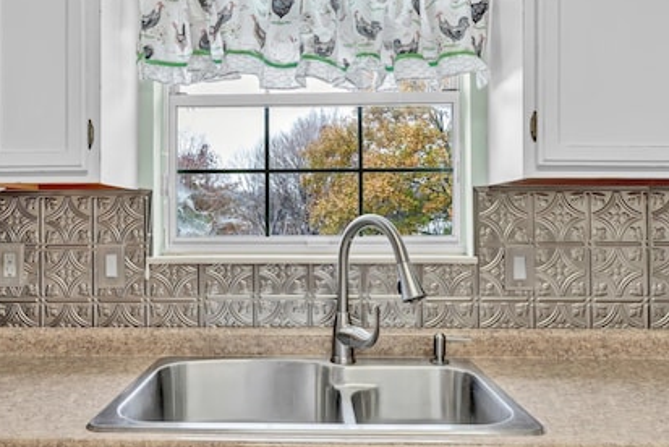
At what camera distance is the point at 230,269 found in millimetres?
1868

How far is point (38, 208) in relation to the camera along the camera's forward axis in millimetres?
1851

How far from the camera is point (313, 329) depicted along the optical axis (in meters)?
1.81

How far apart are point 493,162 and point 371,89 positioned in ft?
1.33

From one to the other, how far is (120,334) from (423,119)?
1.08 meters

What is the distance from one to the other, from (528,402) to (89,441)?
84 cm

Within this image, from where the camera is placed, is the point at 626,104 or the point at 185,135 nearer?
the point at 626,104

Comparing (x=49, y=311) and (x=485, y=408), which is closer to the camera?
(x=485, y=408)

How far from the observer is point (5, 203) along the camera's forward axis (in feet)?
6.06

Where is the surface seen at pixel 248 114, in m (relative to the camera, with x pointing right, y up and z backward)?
(-0.26, 0.33, -2.00)

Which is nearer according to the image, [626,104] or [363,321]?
[626,104]

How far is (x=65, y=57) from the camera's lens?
4.98 feet

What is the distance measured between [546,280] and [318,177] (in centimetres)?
71

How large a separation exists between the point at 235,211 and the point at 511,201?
0.80 metres

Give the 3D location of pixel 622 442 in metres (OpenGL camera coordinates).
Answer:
(0.47, -0.36, -1.12)

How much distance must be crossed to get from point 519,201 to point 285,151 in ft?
2.26

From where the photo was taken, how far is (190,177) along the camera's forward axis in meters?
1.98

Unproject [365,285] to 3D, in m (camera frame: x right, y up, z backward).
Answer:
(0.08, -0.18, -1.87)

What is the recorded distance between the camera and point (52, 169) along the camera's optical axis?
1527 millimetres

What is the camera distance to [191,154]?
1.99m

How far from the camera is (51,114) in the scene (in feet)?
4.99
